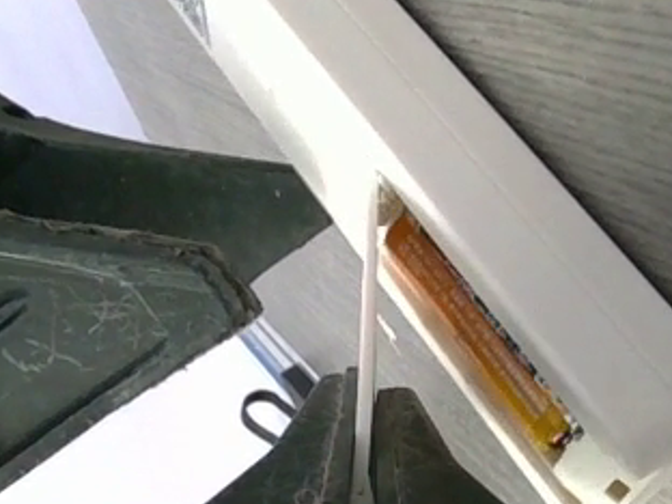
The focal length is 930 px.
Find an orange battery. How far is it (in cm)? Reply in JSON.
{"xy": [434, 285], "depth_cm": 14.3}
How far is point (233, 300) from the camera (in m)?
0.15
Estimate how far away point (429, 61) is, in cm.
14.0
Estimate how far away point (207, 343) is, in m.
0.15
